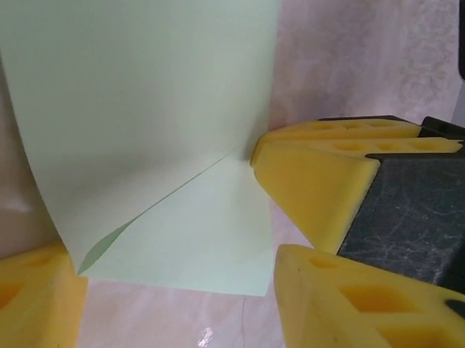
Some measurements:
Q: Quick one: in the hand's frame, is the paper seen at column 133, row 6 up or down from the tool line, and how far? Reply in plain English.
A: In gripper coordinates, the vertical correction needed to align with the paper seen at column 133, row 6 is 59 millimetres up.
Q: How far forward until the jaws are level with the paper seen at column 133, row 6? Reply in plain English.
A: The forward distance from the fingertips along the gripper's axis to the paper seen at column 133, row 6 is 24 millimetres.
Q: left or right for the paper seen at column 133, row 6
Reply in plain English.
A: The paper seen at column 133, row 6 lies to the gripper's left.
